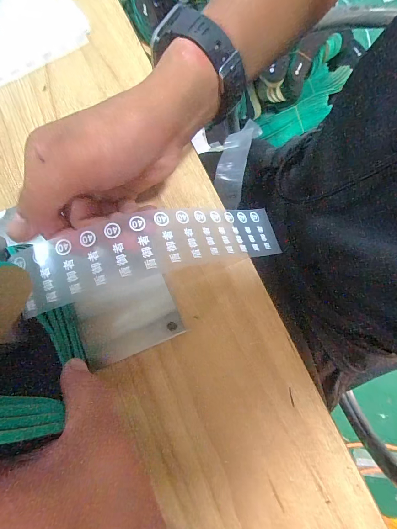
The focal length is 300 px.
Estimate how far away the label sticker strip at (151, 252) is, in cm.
21.4
